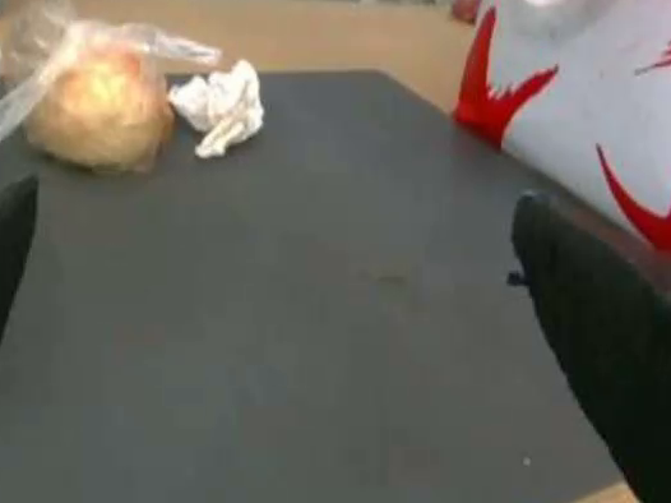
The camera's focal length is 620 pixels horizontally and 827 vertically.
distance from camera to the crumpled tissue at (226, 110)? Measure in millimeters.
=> I'd say 407 millimeters.
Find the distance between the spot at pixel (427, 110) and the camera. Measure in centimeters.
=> Roughly 57.6 centimeters from the viewpoint.
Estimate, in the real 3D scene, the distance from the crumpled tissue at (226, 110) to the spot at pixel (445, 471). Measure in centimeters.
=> I get 23.5 centimeters.
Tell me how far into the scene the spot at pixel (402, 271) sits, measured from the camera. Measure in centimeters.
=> Roughly 35.7 centimeters.
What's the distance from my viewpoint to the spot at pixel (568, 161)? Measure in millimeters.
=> Roughly 463 millimeters.
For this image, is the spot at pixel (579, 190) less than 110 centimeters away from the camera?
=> Yes
